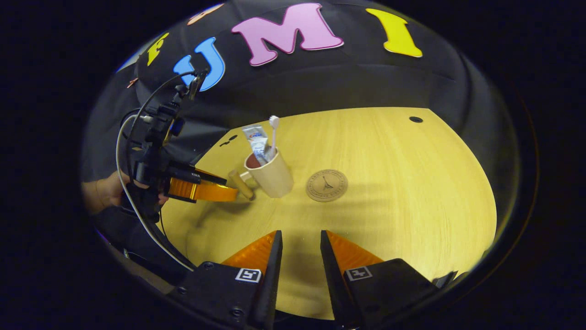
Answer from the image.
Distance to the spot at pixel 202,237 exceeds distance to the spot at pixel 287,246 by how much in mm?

Around 64 millimetres

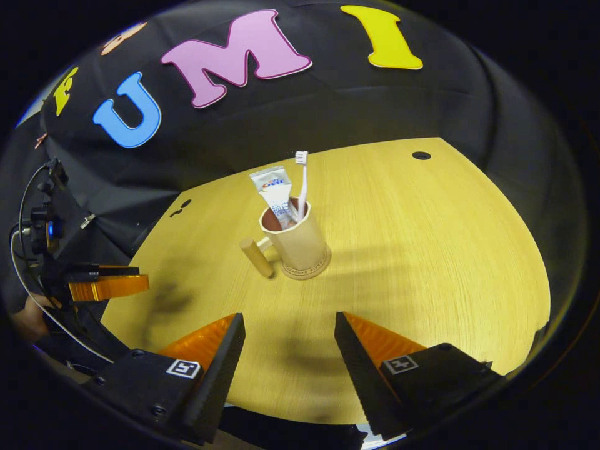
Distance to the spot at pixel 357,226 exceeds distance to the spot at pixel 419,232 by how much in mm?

Around 60 millimetres

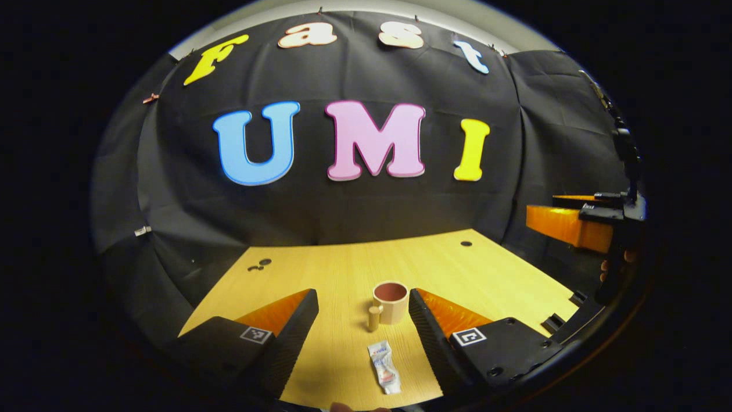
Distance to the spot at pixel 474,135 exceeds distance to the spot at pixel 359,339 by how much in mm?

Around 343 millimetres

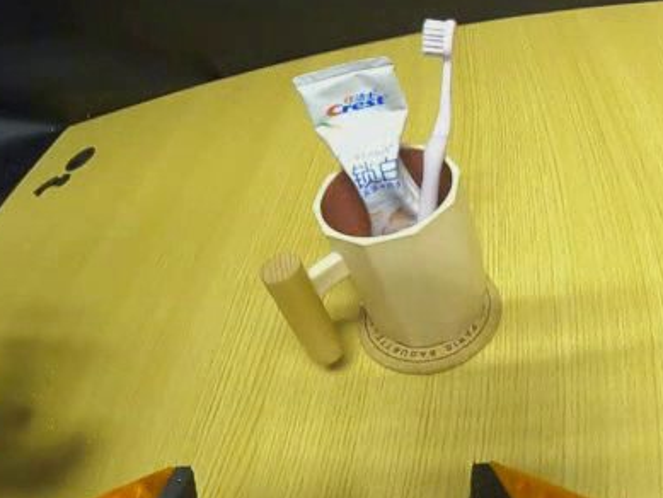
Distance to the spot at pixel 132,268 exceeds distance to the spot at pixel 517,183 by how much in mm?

Around 109 millimetres

